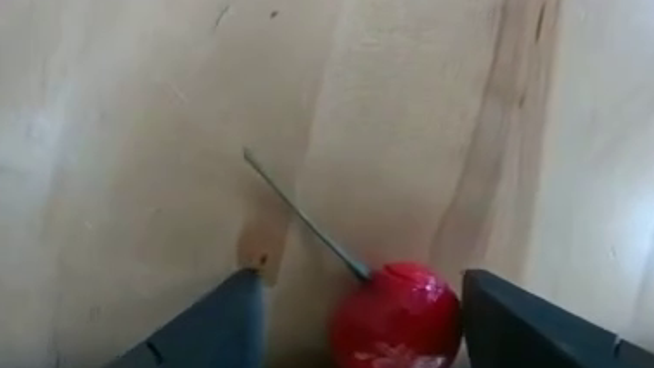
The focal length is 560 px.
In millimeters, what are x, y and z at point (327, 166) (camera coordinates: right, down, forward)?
(0, -3, 110)

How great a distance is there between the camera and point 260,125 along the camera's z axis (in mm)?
106

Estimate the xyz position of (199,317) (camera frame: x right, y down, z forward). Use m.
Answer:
(-0.018, 0.019, 0.081)

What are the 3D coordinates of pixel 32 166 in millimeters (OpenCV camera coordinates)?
(-50, -3, 96)

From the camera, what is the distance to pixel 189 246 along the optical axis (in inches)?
4.09

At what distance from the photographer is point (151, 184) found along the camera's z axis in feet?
0.332

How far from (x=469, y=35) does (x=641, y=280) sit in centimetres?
7.2

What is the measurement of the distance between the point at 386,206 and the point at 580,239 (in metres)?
0.048

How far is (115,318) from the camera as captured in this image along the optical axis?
101 mm

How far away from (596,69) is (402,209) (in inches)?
2.16

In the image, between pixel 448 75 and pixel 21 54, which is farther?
pixel 448 75

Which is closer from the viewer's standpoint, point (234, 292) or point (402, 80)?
point (234, 292)

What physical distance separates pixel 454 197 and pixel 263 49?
4.9cm

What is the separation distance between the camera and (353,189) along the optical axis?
4.41 inches

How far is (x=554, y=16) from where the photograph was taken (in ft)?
0.400

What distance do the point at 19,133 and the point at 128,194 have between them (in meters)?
0.020

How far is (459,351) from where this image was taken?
0.115 meters

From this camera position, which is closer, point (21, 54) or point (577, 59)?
point (21, 54)

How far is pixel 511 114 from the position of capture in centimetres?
12.1

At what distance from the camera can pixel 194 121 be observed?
10.3 cm

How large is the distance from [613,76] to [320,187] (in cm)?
7.2
